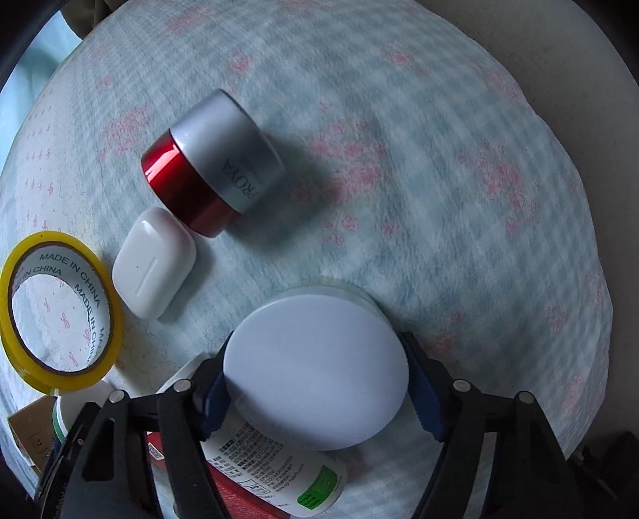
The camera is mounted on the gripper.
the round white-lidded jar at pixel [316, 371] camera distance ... 3.2 in
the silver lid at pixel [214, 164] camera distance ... 2.6 in
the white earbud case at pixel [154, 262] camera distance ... 3.5 in
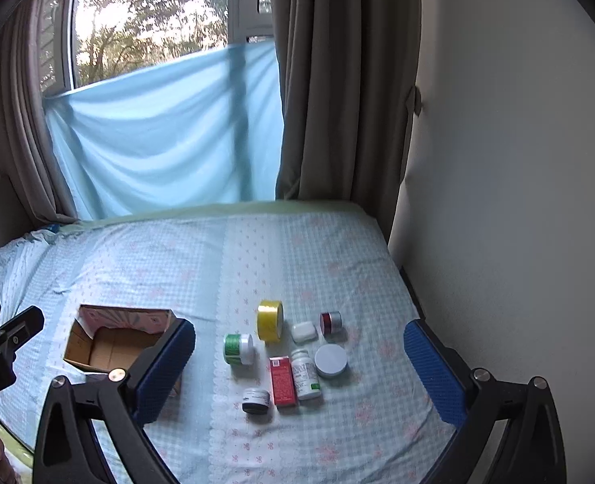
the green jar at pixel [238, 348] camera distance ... 17.9 in
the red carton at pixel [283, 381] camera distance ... 16.9 in
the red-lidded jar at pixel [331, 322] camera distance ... 20.4 in
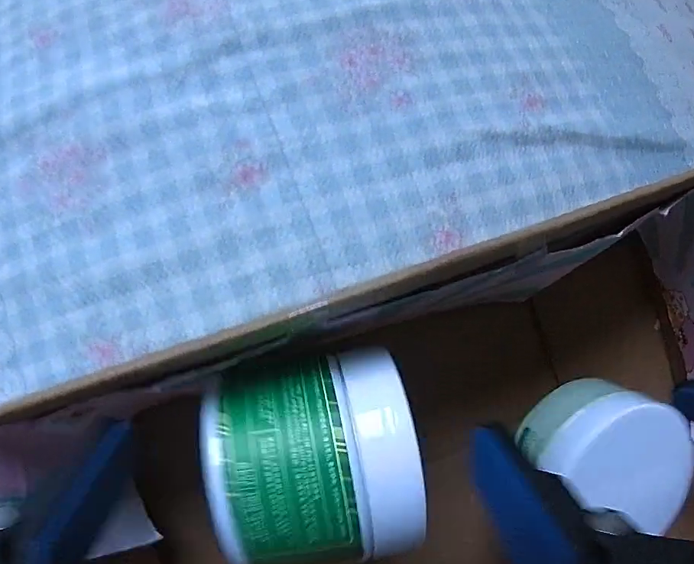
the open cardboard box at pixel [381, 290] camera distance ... 4.6 in
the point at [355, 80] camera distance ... 8.9 in
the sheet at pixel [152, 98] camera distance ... 8.3 in
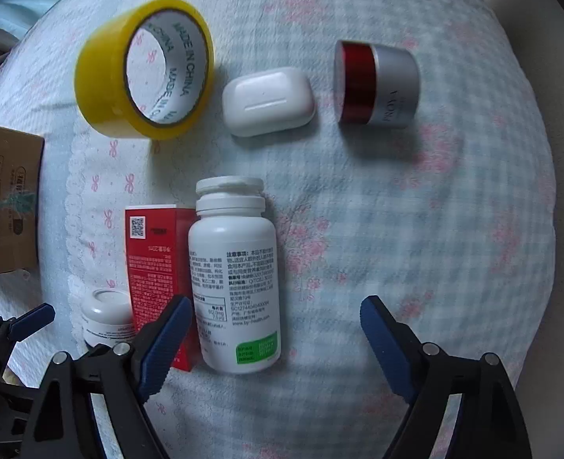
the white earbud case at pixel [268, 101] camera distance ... 5.1 in
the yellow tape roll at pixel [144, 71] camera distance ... 6.1 in
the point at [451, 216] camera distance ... 5.1 in
